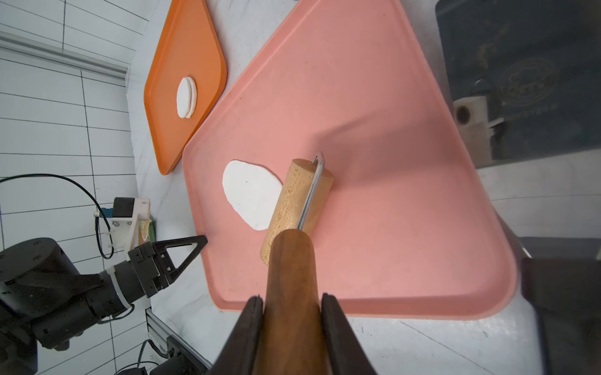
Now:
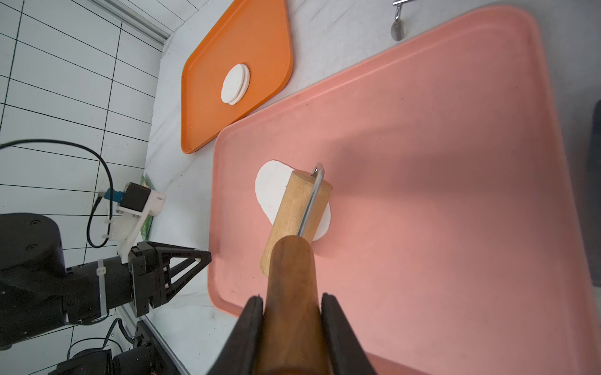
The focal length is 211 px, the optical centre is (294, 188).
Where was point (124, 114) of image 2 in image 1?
[107, 155]
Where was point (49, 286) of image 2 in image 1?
moved
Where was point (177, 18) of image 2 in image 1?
[129, 50]
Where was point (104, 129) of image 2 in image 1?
[93, 174]
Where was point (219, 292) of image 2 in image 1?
[219, 293]
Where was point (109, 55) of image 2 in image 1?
[78, 105]
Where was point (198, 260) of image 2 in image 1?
moved
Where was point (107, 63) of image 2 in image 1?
[79, 113]
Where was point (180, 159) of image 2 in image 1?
[163, 182]
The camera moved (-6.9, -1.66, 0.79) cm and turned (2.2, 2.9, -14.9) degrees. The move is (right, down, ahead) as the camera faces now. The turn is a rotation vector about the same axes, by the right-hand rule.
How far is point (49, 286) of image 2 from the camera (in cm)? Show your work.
Same point in image 1: it moved, so can't triangulate
Depth: about 19.8 cm
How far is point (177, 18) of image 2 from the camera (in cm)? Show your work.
Same point in image 1: (129, 50)
Lens distortion: small, but non-square pixels can throw off triangulation
Depth: about 59.3 cm
